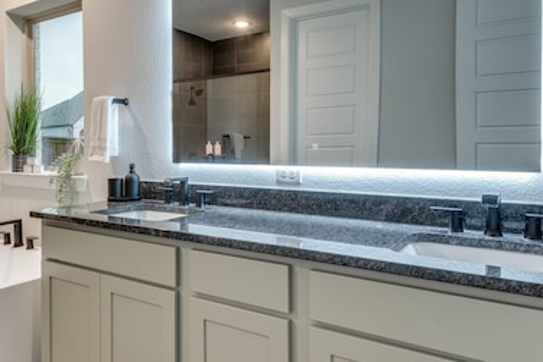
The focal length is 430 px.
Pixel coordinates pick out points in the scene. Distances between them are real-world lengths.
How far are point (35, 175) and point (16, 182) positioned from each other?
24cm

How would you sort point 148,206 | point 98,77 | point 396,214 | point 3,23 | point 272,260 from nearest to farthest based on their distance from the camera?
point 272,260 → point 396,214 → point 148,206 → point 98,77 → point 3,23

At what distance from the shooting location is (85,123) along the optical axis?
2.51 meters

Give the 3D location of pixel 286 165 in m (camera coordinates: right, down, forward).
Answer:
(0.06, -0.07, 1.86)

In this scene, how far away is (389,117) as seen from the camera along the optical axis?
1.63m

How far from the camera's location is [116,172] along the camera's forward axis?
2.37m

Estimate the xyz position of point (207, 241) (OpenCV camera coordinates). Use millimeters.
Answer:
(-203, 184, 1323)

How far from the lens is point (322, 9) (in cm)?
174

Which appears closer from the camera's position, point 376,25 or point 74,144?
point 376,25

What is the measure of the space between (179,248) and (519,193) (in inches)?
43.8

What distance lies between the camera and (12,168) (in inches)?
113

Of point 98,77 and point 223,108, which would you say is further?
point 98,77

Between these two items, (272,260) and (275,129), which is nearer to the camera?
(272,260)

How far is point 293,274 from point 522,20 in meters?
1.08

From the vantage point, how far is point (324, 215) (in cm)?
173

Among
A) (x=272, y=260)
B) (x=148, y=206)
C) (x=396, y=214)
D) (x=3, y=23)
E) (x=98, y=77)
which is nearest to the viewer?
(x=272, y=260)

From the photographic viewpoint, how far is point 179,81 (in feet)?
6.93

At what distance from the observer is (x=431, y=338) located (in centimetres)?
104

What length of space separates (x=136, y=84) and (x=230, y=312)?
4.77 ft

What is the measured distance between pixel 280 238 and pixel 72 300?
98 cm

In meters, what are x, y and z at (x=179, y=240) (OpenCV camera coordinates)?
(-0.30, 0.19, 1.39)

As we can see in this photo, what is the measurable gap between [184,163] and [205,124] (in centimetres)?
23

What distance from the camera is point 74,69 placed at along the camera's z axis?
2758mm
